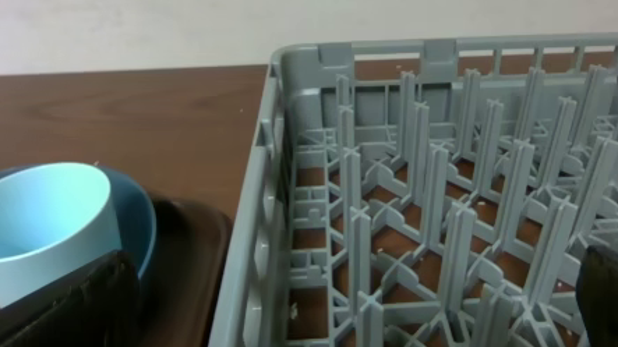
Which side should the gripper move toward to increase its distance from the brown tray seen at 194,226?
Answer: right
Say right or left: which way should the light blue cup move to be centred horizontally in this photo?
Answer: right
